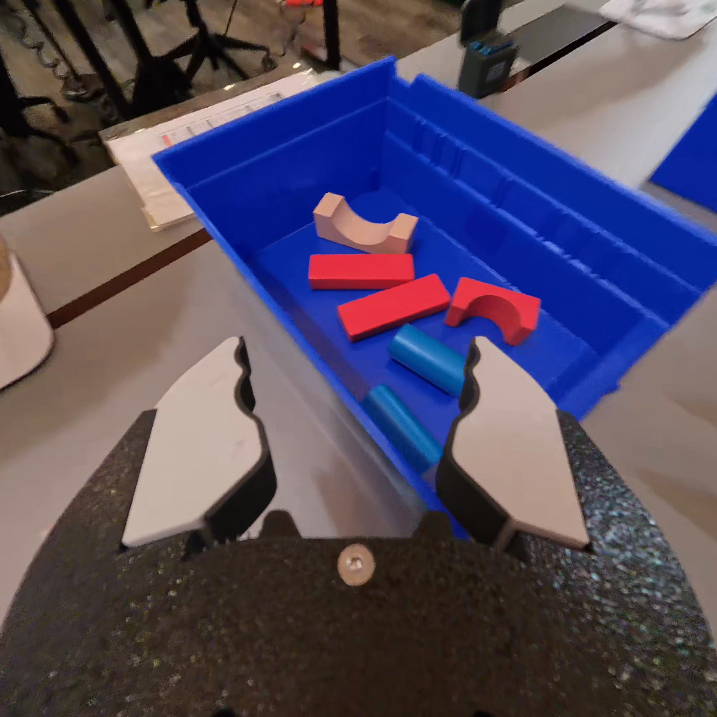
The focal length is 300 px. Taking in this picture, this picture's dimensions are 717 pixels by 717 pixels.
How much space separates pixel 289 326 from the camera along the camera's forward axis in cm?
14.4

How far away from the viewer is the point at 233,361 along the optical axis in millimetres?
104

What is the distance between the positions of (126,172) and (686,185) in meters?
0.65

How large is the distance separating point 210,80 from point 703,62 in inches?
84.78

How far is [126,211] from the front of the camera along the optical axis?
323 mm

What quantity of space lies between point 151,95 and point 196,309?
1.85m

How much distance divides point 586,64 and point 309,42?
2.27 meters

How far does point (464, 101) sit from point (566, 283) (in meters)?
0.16

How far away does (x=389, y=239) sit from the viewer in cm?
26.7

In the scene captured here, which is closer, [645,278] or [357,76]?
[645,278]

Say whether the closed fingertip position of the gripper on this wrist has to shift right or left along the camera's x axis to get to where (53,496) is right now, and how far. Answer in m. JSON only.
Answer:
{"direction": "left", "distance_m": 0.210}

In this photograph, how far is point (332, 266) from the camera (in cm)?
26.6

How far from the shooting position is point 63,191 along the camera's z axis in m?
0.34

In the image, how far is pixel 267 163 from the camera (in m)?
0.24

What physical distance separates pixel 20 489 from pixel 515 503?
312mm

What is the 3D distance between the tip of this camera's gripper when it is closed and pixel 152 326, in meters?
0.22

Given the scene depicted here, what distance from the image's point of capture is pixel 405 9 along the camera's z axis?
86.19 inches

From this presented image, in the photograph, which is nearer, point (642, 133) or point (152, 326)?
point (152, 326)

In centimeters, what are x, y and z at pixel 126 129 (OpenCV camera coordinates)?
(-29.2, -28.8, 37.8)

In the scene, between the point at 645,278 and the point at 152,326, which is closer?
the point at 645,278

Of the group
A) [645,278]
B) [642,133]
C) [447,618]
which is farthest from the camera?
[642,133]

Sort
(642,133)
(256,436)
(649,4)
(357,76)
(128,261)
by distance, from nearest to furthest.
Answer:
(256,436), (357,76), (128,261), (642,133), (649,4)

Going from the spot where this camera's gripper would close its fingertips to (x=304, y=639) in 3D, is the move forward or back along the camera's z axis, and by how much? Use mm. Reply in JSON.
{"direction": "back", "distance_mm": 102}

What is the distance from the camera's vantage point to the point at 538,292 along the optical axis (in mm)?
256

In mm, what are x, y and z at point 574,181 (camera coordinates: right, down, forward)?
(141, -115, 196)

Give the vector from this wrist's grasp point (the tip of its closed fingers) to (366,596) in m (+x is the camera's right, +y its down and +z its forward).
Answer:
(0.002, 0.047, -0.098)

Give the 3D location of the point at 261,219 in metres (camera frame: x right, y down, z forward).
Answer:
(-0.087, -0.125, 0.271)
